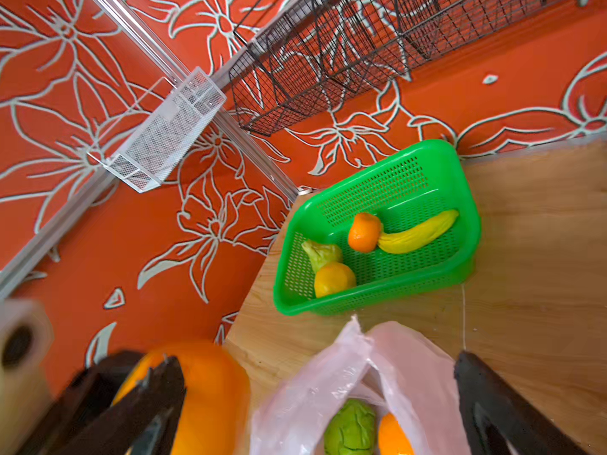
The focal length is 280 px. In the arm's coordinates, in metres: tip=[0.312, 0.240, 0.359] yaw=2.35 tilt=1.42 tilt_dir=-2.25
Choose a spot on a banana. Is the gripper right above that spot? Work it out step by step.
Banana: at (418, 232)
Where the gripper would land: below the image
Offset right in the image: about -0.008 m
Offset up in the image: about 0.318 m
Image right, in the arm's axes = (cos(yaw), sin(yaw)) = (cos(2.35), sin(2.35)) = (-0.703, 0.711)
Image up, in the arm's axes = (-sin(yaw), cos(yaw)) = (-0.711, -0.703)
Move = offset right * image right + offset up * image up = -0.008 * (-0.703, 0.711) + 0.318 * (-0.711, -0.703) = (-0.220, -0.229) m
New position = tip + move = (0.312, 0.240) + (-0.220, -0.229) = (0.092, 0.011) m
Distance to move = sqrt((-0.220)^2 + (-0.229)^2) = 0.318 m
Lined up (within 0.02 m)? 0.318 >= 0.02, so no
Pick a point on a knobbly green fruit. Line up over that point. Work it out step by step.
Knobbly green fruit: at (350, 430)
Where the gripper would land: below the image
Offset right in the image: about -0.167 m
Offset up in the image: about 0.077 m
Image right, in the arm's axes = (cos(yaw), sin(yaw)) = (cos(2.35), sin(2.35)) = (-0.703, 0.711)
Image up, in the arm's axes = (-sin(yaw), cos(yaw)) = (-0.711, -0.703)
Move = offset right * image right + offset up * image up = -0.167 * (-0.703, 0.711) + 0.077 * (-0.711, -0.703) = (0.063, -0.173) m
New position = tip + move = (0.312, 0.240) + (0.063, -0.173) = (0.375, 0.067) m
Distance to move = sqrt(0.063^2 + (-0.173)^2) = 0.184 m
Lined up before moving (within 0.02 m)? 0.184 >= 0.02, so no
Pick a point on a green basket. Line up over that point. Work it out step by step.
Green basket: at (464, 189)
Where the gripper would land: below the image
Offset right in the image: about 0.085 m
Offset up in the image: about 0.290 m
Image right, in the arm's axes = (cos(yaw), sin(yaw)) = (cos(2.35), sin(2.35)) = (-0.703, 0.711)
Image up, in the arm's axes = (-sin(yaw), cos(yaw)) = (-0.711, -0.703)
Move = offset right * image right + offset up * image up = 0.085 * (-0.703, 0.711) + 0.290 * (-0.711, -0.703) = (-0.266, -0.143) m
New position = tip + move = (0.312, 0.240) + (-0.266, -0.143) = (0.046, 0.097) m
Distance to move = sqrt((-0.266)^2 + (-0.143)^2) = 0.302 m
Lined up before moving (within 0.02 m)? 0.302 >= 0.02, so no
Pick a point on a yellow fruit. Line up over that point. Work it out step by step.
Yellow fruit: at (334, 280)
Where the gripper would land: below the image
Offset right in the image: about -0.162 m
Offset up in the image: about 0.275 m
Image right, in the arm's axes = (cos(yaw), sin(yaw)) = (cos(2.35), sin(2.35)) = (-0.703, 0.711)
Image up, in the arm's axes = (-sin(yaw), cos(yaw)) = (-0.711, -0.703)
Move = offset right * image right + offset up * image up = -0.162 * (-0.703, 0.711) + 0.275 * (-0.711, -0.703) = (-0.082, -0.309) m
New position = tip + move = (0.312, 0.240) + (-0.082, -0.309) = (0.230, -0.069) m
Distance to move = sqrt((-0.082)^2 + (-0.309)^2) = 0.320 m
Lined up before moving (within 0.02 m)? 0.320 >= 0.02, so no
